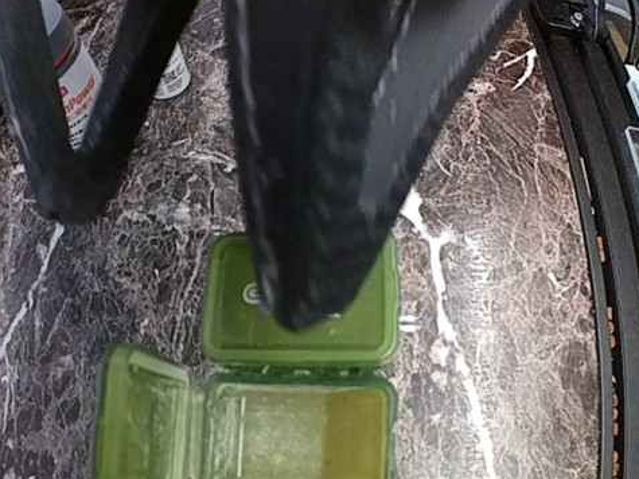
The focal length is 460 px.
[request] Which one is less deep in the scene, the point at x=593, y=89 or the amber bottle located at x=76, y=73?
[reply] amber bottle located at x=76, y=73
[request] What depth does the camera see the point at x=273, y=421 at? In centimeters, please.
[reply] 8
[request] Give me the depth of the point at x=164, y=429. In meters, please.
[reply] 0.08
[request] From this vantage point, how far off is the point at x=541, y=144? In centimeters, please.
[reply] 28
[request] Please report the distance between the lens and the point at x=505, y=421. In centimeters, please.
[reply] 21
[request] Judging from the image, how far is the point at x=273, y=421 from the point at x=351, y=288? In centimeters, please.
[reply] 4
